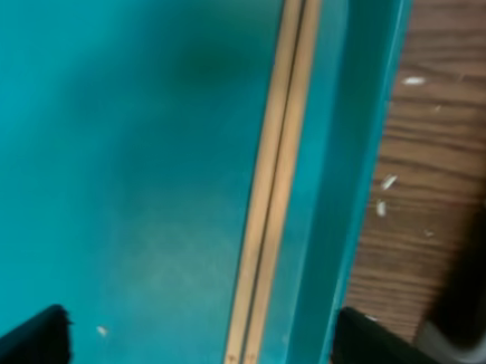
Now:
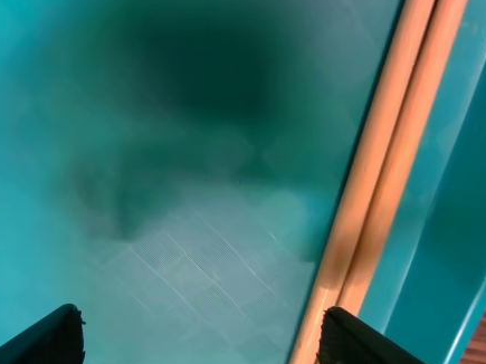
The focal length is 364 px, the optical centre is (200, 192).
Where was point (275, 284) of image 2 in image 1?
[219, 232]
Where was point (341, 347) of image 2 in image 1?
on the gripper
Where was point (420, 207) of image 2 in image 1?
[315, 166]
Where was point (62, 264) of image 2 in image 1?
[60, 226]
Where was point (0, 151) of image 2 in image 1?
[13, 141]
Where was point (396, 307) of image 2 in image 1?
[310, 245]
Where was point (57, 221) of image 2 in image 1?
[56, 192]
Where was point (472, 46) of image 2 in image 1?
[329, 51]
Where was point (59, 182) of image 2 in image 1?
[56, 162]
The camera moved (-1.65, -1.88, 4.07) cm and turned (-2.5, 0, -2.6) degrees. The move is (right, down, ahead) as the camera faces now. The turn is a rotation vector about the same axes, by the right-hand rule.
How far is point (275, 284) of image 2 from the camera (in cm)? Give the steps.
In image 1: (219, 232)
Lens distortion: small
Without the rotation = (219, 232) rotated by (2.5, 0, 2.6) degrees = (217, 217)
Parallax in y = 217 − 284 = -67 px
Pixels from centre = 217 − 192 = 25 px
Depth = (focal length × move down − pixels from centre × move ahead) / parallax = (364 × (-1.88) − 25 × 4.07) / (-67) = (-684.32 − 101.75) / (-67) = -786.07 / (-67) = 11.7 cm
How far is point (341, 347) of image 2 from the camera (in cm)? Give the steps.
In image 1: it moves with the camera, so can't triangulate
Estimated depth ≈ 8.2 cm
